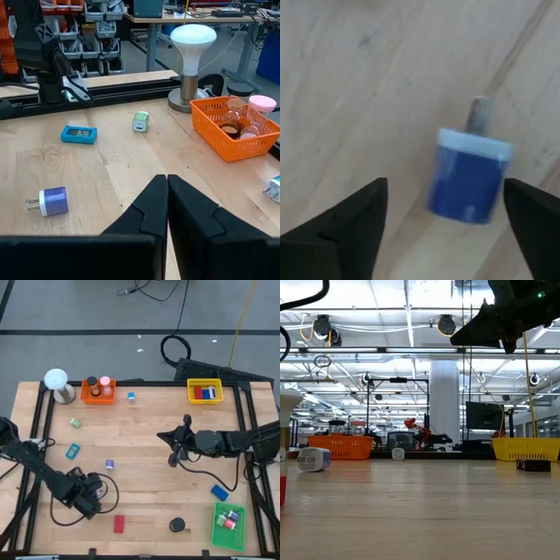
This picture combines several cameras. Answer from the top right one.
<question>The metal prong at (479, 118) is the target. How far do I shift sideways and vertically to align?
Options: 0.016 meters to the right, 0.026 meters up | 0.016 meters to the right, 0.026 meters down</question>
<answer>0.016 meters to the right, 0.026 meters up</answer>
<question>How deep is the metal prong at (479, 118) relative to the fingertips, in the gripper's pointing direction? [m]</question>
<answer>0.016 meters</answer>
